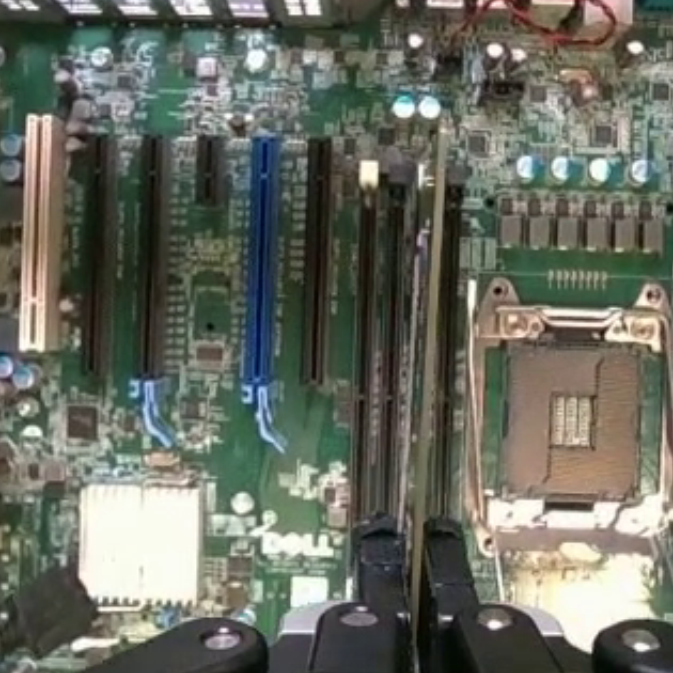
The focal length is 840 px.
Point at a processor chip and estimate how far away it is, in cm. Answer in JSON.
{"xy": [571, 443], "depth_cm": 30.8}
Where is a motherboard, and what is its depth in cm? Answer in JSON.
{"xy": [295, 285], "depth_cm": 31.3}
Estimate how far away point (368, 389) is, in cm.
30.8
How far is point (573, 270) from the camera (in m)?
0.309
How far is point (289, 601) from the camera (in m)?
0.315
